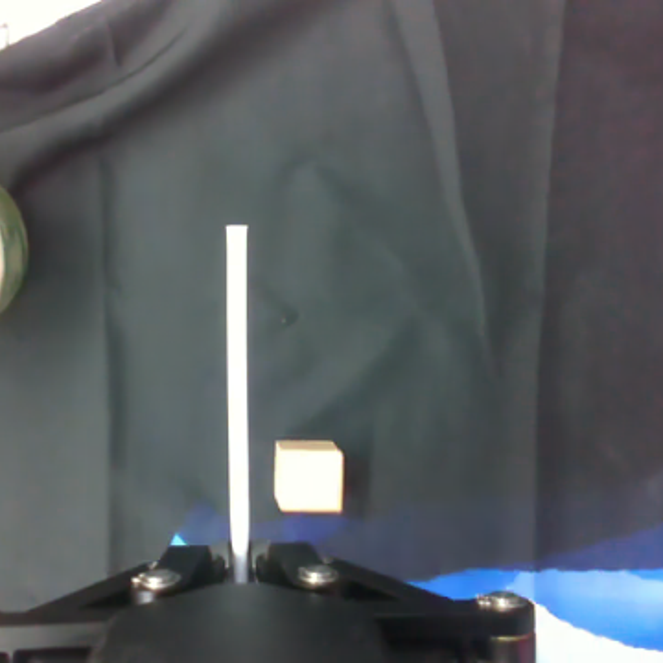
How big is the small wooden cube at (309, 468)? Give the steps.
Actual span ≈ 3.5 cm
Endpoints: (309, 441), (309, 511)
Apparent span = 511 − 441 = 70 px
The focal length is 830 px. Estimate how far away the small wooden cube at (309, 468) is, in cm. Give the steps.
Depth = focal length × actual span ÷ apparent span = 830 × 3.5 ÷ 70 = 41.5 cm
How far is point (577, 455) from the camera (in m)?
0.46
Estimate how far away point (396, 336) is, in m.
0.45
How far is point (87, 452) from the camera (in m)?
0.44
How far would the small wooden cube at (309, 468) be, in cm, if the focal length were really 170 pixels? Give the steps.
Depth = focal length × actual span ÷ apparent span = 170 × 3.5 ÷ 70 = 8.5 cm
